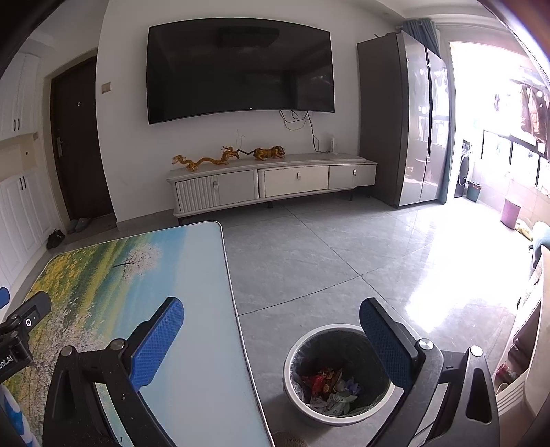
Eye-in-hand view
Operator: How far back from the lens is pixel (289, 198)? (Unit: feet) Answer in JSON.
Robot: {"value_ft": 6.3}
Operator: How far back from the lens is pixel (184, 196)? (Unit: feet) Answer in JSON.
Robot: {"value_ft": 4.4}
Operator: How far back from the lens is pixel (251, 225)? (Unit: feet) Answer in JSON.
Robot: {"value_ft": 4.9}
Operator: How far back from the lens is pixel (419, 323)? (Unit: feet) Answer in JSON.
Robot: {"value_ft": 2.3}
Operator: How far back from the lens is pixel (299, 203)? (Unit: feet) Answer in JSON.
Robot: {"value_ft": 6.0}
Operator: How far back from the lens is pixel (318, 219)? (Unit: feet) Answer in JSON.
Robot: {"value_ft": 5.1}
